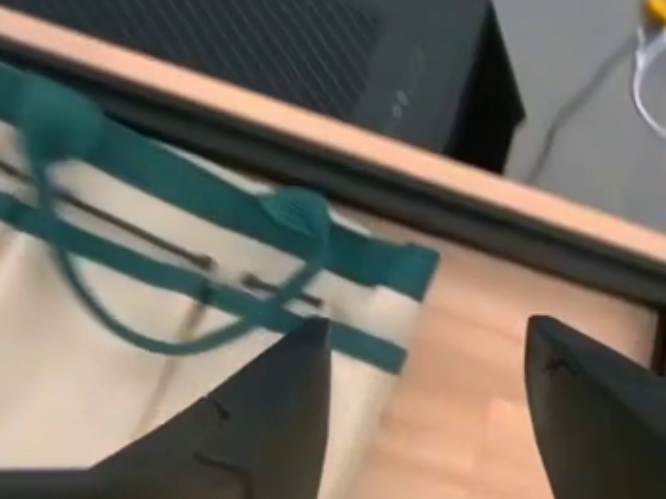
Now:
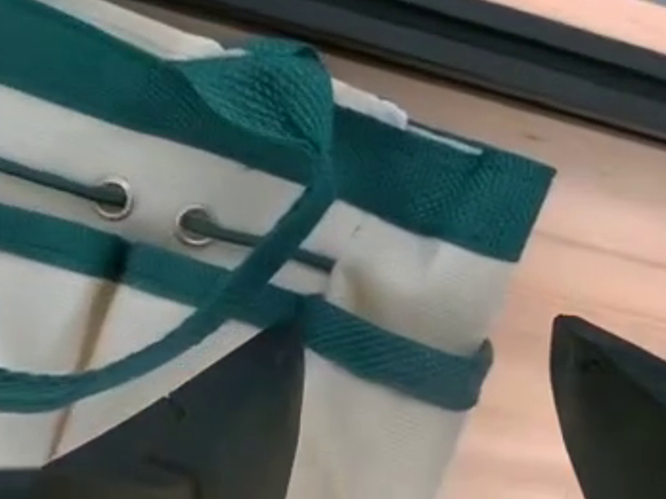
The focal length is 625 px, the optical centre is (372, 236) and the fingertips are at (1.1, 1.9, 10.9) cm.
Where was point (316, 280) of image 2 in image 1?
[311, 308]
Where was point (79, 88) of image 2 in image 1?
[202, 205]
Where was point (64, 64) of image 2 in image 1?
[197, 193]
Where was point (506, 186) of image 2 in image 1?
[416, 262]
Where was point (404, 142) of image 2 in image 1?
[365, 240]
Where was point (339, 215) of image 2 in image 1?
[324, 276]
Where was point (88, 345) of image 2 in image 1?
[189, 331]
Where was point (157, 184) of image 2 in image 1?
[229, 257]
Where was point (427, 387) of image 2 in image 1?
[375, 367]
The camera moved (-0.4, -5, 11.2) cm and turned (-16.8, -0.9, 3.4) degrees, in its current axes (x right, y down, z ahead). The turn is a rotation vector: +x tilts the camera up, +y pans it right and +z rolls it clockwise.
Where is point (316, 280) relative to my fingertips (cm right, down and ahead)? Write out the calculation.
Same point in image 1: (311, 308)
Lens distortion: small
Without the rotation = (311, 308) rotated by (16.8, 0.9, -3.4) degrees = (319, 127)
Shift in y = 127 - 280 = -153 px
Pixels from centre = 127 - 236 = -109 px
Depth = (focal length * move down - pixels from centre * move ahead) / shift = (625 * (-5) - (-109) * 11.2) / (-153) = (-3125 - (-1220.8)) / (-153) = -1904.2 / (-153) = 12.4 cm
Right of the camera = (x - centre x) * depth / focal length = (316 - 372) * 12.4 / 625 = -1.1 cm
Down from the camera = (y - centre y) * depth / focal length = (280 - 236) * 12.4 / 625 = 0.9 cm
From the fingertips = (right, down, depth) - fingertips = (-1.1, 0.9, 12.4) - (1.1, 1.9, 10.9) = (-2.2, -1.0, 1.5) cm
Between the fingers? no
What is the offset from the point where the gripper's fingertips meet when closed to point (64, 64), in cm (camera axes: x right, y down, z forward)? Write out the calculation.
Same point in image 1: (197, 193)
Lens distortion: small
Without the rotation = (197, 193) rotated by (16.8, 0.9, -3.4) degrees = (189, 11)
Shift in x = 189 - 64 = 125 px
Pixels from centre = 189 - 372 = -183 px
Depth = (focal length * move right - pixels from centre * move ahead) / shift = (625 * (-0.4) - (-183) * 11.2) / 125 = (-250 - (-2049.6)) / 125 = 1799.6 / 125 = 14.4 cm
Right of the camera = (x - centre x) * depth / focal length = (64 - 372) * 14.4 / 625 = -7.1 cm
Down from the camera = (y - centre y) * depth / focal length = (64 - 236) * 14.4 / 625 = -4.0 cm
From the fingertips = (right, down, depth) - fingertips = (-7.1, -4.0, 14.4) - (1.1, 1.9, 10.9) = (-8.2, -5.9, 3.5) cm
Between the fingers? no
